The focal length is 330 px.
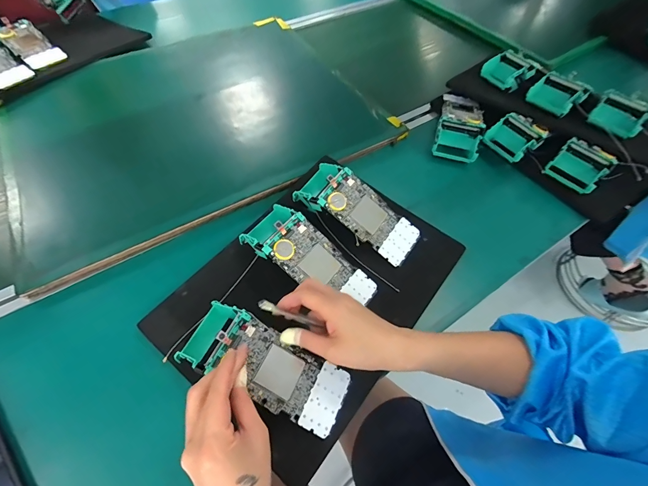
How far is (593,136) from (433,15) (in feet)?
1.968

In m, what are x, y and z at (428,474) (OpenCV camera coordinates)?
(0.131, 0.290, 0.410)

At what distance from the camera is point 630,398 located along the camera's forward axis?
26.8 cm

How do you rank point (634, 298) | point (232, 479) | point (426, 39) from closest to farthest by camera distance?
point (232, 479) → point (634, 298) → point (426, 39)

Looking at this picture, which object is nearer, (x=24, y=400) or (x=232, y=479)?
(x=232, y=479)

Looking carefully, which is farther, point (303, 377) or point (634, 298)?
point (634, 298)

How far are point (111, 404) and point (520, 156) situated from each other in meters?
0.754

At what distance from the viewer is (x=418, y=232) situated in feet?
1.471

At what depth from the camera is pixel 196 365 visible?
0.315 metres

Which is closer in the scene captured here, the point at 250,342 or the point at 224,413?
the point at 224,413

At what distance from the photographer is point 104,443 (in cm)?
48.7

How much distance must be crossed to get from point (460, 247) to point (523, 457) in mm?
244

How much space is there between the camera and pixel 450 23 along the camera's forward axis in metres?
0.870

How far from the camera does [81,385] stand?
19.33 inches

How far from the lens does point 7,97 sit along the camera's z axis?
594 millimetres

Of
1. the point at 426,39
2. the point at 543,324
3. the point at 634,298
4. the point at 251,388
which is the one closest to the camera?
the point at 251,388

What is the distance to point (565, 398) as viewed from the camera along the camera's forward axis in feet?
1.003

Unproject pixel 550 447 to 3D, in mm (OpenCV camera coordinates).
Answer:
(225, 203, 325)

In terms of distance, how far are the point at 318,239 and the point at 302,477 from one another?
9.59 inches

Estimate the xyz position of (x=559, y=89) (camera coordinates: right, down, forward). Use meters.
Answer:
(0.412, -0.269, 0.571)

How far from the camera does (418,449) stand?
45.7 cm

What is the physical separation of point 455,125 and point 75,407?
2.374 ft

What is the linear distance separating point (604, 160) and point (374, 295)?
419 mm
